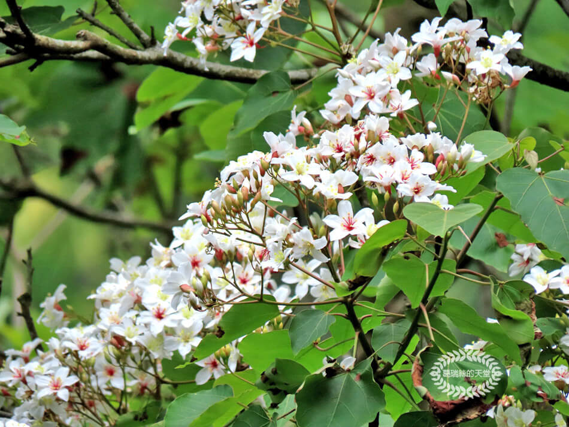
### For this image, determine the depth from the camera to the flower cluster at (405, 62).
approx. 88.8cm

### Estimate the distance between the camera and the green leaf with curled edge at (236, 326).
approx. 79.4cm

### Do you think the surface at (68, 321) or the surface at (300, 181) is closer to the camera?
the surface at (300, 181)

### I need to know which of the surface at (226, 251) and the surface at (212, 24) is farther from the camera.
the surface at (212, 24)

